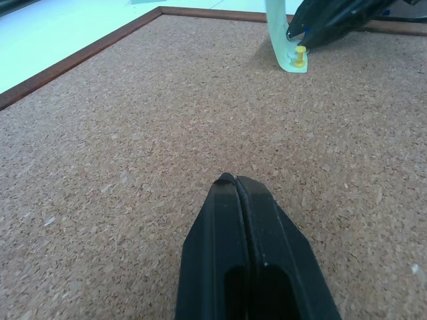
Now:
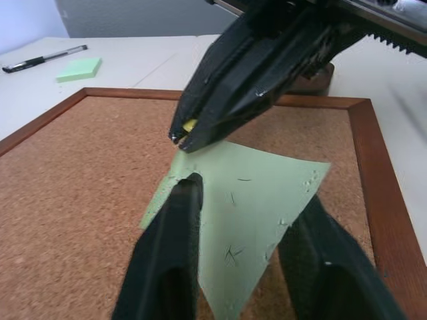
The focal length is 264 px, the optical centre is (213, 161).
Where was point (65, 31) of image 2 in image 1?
out of view
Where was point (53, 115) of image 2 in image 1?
[132, 28]
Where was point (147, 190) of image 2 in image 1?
[228, 95]
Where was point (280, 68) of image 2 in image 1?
out of view
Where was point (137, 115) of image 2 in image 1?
[215, 33]
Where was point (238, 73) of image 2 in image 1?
out of view
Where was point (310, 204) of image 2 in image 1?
on the gripper
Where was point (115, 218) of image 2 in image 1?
[198, 114]
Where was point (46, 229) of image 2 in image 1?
[134, 117]
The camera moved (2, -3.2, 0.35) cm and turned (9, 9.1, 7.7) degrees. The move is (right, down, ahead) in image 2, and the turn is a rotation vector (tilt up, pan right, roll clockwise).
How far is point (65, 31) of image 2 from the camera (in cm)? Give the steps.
Same point in image 1: out of view, so can't triangulate
Estimated depth ≈ 69.7 cm
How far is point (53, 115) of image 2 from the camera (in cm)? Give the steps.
Same point in image 1: (132, 28)
Lens distortion: small
Corrected for the turn = (132, 28) rotated by (-9, -9.1, -7.7) degrees = (75, 84)
Shift in y = 84 − 115 = -31 px
Pixels from centre = 84 − 161 = -77 px
Depth = (focal length × move down − pixels from centre × move ahead) / shift = (264 × (-3.2) − (-77) × 0.35) / (-31) = (-844.8 − (-26.95)) / (-31) = -817.85 / (-31) = 26.4 cm
